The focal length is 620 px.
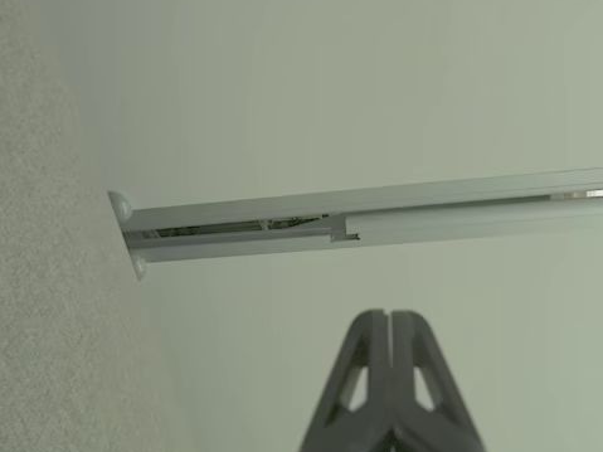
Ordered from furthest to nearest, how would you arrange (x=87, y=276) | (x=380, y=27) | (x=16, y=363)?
(x=380, y=27)
(x=87, y=276)
(x=16, y=363)

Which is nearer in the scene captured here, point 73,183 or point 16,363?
point 16,363

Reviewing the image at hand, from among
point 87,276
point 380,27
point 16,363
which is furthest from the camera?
point 380,27

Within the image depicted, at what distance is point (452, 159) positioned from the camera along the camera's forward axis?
698 millimetres

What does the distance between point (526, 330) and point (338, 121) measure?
372 mm

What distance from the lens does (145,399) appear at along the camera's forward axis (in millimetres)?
408

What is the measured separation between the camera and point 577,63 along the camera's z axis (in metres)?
0.639

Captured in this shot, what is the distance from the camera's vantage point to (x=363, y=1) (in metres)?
0.635

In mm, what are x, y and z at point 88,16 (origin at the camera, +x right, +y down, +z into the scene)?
(-204, -206, 664)

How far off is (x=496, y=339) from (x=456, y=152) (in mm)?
267

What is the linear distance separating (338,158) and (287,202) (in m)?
0.080

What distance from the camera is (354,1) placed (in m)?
0.636

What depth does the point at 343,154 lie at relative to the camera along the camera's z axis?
27.77 inches

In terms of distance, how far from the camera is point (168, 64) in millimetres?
678

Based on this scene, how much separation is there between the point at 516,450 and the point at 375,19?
0.639m

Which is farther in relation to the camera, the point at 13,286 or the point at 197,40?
the point at 197,40

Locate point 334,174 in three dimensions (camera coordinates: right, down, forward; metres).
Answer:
(0.042, -0.060, 0.717)

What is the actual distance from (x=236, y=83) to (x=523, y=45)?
306 millimetres

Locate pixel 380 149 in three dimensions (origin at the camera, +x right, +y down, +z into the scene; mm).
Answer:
(93, -88, 699)

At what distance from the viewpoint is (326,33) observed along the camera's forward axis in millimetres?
651

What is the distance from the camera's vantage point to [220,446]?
2.920 ft

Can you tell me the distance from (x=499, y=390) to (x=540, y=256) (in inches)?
8.50
